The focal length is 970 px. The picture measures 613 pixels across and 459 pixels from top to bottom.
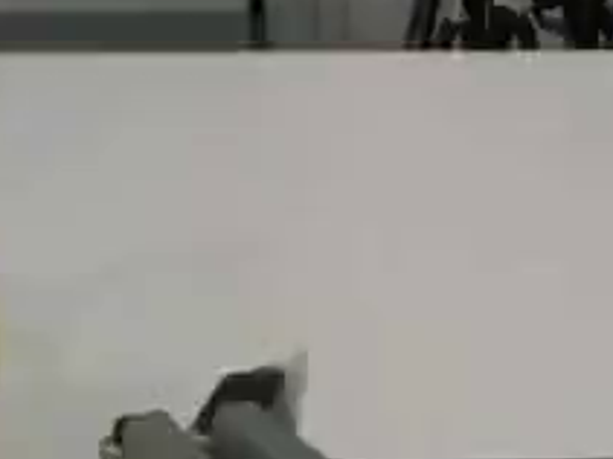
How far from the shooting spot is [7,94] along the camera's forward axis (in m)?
0.66

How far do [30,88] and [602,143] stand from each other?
374 millimetres

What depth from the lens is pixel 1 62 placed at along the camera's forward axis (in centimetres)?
72.0

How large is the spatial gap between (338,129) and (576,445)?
298 mm

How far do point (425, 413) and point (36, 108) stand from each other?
38.4 centimetres

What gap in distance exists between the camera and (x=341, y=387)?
1.187ft

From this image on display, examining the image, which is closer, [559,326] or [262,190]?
[559,326]

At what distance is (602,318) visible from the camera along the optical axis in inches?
15.20

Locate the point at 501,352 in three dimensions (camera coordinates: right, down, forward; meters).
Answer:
(0.076, 0.048, 0.370)

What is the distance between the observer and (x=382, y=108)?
60.3cm

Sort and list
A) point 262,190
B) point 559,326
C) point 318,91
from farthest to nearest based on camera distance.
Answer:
point 318,91 → point 262,190 → point 559,326

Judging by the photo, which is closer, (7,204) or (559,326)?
(559,326)

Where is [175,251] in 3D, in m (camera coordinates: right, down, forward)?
(-0.057, 0.009, 0.462)

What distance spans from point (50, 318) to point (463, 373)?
17.2 centimetres

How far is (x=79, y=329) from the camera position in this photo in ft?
1.35

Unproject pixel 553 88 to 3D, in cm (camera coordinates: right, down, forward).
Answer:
(16.4, -9.3, 61.9)

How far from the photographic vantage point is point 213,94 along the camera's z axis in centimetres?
63.9

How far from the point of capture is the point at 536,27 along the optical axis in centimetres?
123.8

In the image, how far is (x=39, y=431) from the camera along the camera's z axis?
357 millimetres

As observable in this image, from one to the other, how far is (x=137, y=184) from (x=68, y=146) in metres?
0.07

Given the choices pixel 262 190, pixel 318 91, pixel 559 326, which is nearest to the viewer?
pixel 559 326

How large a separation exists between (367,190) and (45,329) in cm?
17.3

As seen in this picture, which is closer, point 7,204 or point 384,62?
point 7,204
